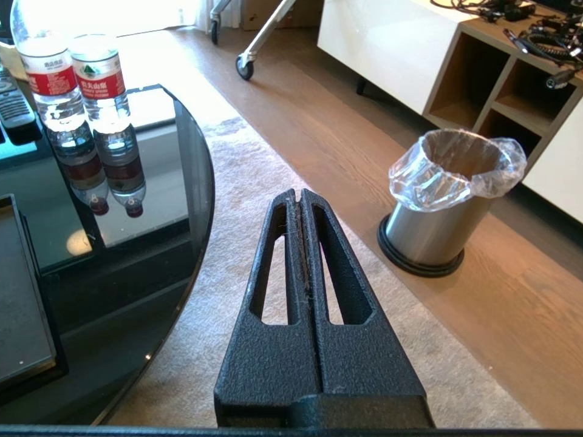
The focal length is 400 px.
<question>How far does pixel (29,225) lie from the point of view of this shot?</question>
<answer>Approximately 45.7 cm.</answer>
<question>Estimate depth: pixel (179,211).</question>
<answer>Roughly 49.8 cm.</answer>
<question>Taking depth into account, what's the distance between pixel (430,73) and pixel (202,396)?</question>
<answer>Close to 116.2 cm.</answer>
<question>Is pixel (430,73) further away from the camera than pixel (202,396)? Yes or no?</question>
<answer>Yes.</answer>
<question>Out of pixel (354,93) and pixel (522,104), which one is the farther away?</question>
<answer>Pixel (354,93) is further away.</answer>
